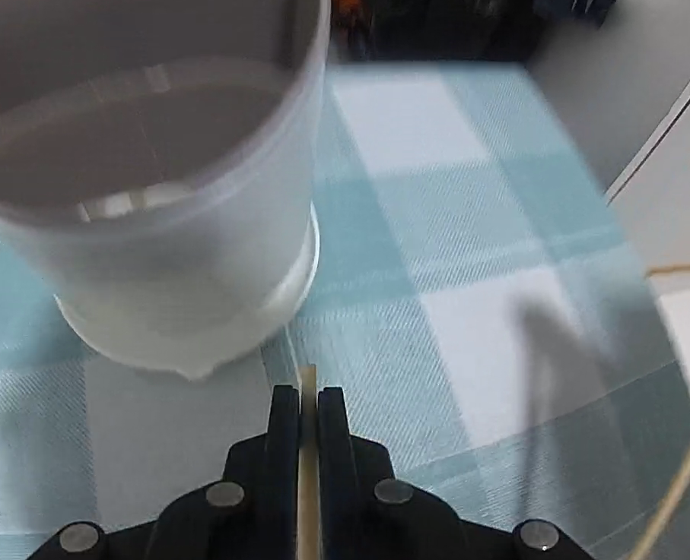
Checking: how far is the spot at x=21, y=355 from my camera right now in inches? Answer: 7.0 inches.
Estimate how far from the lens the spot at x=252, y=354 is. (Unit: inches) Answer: 7.7 inches.
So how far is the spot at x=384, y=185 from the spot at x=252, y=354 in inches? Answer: 4.6 inches.
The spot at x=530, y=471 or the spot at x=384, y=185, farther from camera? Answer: The spot at x=384, y=185.
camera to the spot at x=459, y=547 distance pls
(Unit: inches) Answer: 2.5 inches.
